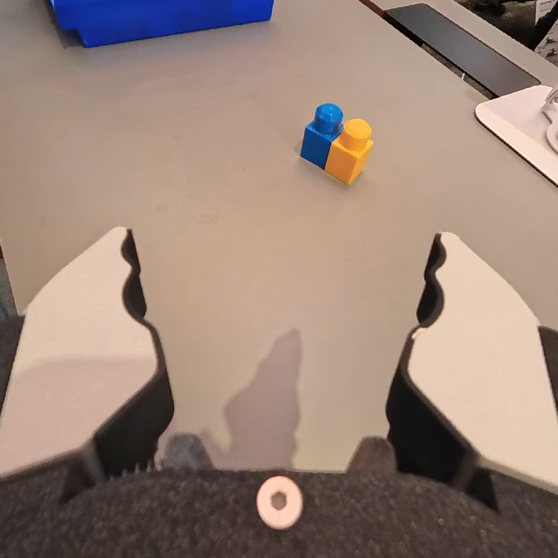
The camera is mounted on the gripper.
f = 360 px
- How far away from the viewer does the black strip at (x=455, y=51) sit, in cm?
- approximately 52.5 cm
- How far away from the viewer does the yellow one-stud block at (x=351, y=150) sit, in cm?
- approximately 33.9 cm
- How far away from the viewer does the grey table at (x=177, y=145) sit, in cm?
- approximately 37.3 cm
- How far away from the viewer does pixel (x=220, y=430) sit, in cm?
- approximately 25.0 cm
